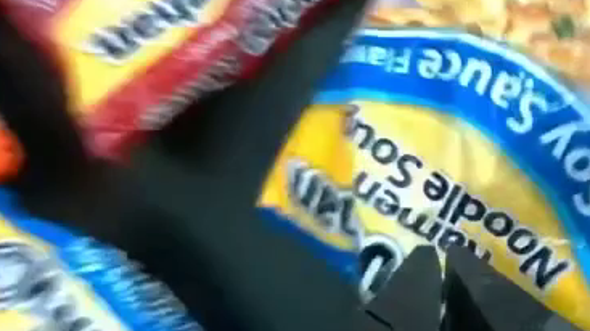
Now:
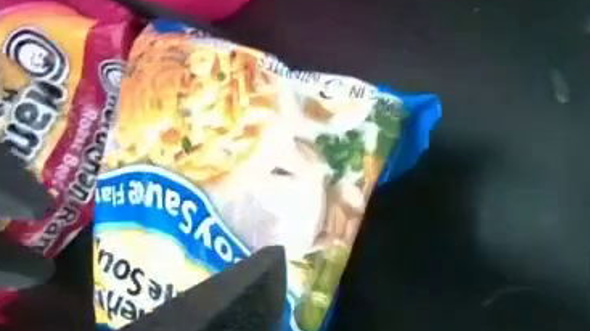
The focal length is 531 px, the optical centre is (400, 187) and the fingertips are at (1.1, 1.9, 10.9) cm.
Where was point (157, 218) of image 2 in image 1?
[470, 103]
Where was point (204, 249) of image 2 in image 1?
[547, 158]
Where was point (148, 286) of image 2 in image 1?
[425, 181]
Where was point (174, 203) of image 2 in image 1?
[509, 91]
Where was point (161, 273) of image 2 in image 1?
[452, 170]
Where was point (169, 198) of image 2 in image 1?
[502, 84]
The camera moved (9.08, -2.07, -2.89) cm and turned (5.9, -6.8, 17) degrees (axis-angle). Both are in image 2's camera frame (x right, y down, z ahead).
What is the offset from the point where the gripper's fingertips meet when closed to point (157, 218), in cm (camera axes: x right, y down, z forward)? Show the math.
Match in image 1: (470, 103)
Lens distortion: small
Without the rotation = (470, 103) rotated by (-5.9, 6.8, -17) degrees = (513, 130)
Parallax in x = 513 − 157 = 356 px
Pixels from centre = 513 − 400 = 113 px
Depth = (focal length × move right − pixels from centre × move ahead) / parallax = (531 × 9.08 − 113 × (-2.89)) / 356 = (4821.48 − (-326.57)) / 356 = 5148.05 / 356 = 14.5 cm
Right of the camera = (x − centre x) × depth / focal length = (157 − 400) × 14.5 / 531 = -6.6 cm
Down from the camera = (y − centre y) × depth / focal length = (218 − 187) × 14.5 / 531 = 0.8 cm
From the fingertips = (right, down, depth) − fingertips = (-6.6, 0.8, 14.5) − (1.1, 1.9, 10.9) = (-7.7, -1.1, 3.6) cm
Would the fingertips close on that exact spot? no
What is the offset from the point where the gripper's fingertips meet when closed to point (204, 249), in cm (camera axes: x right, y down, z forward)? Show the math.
Match in image 1: (547, 158)
Lens distortion: small
Without the rotation = (547, 158) rotated by (-5.9, 6.8, -17) degrees = (608, 159)
Parallax in x = 608 − 204 = 404 px
Pixels from centre = 608 − 400 = 208 px
Depth = (focal length × move right − pixels from centre × move ahead) / parallax = (531 × 9.08 − 208 × (-2.89)) / 404 = (4821.48 − (-601.12)) / 404 = 5422.6 / 404 = 13.4 cm
Right of the camera = (x − centre x) × depth / focal length = (204 − 400) × 13.4 / 531 = -4.9 cm
Down from the camera = (y − centre y) × depth / focal length = (249 − 187) × 13.4 / 531 = 1.6 cm
From the fingertips = (right, down, depth) − fingertips = (-4.9, 1.6, 13.4) − (1.1, 1.9, 10.9) = (-6.0, -0.3, 2.5) cm
Would the fingertips close on that exact spot? no
